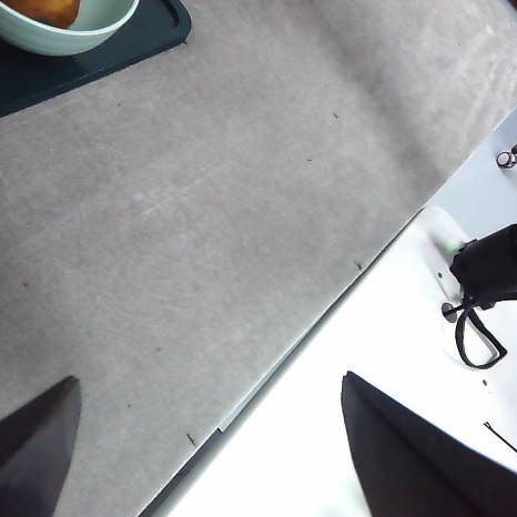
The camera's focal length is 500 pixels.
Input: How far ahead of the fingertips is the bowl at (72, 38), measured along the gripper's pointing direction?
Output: 228 millimeters.
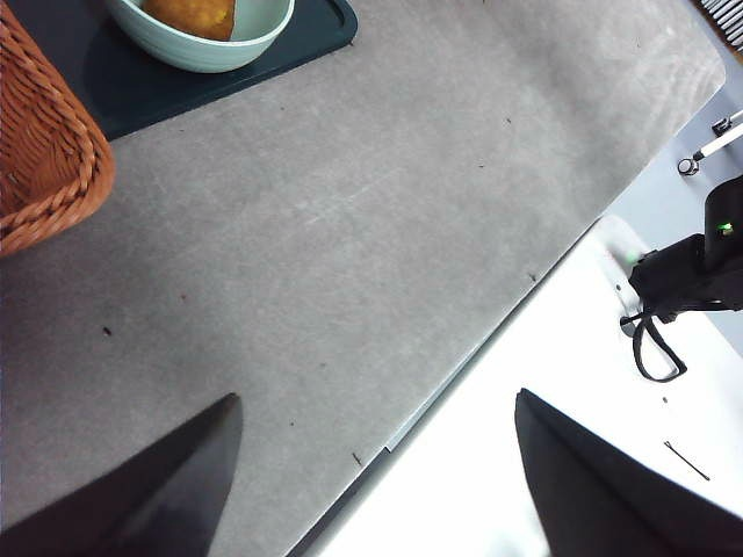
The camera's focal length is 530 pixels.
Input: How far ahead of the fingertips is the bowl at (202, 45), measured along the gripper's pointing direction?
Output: 231 millimeters.
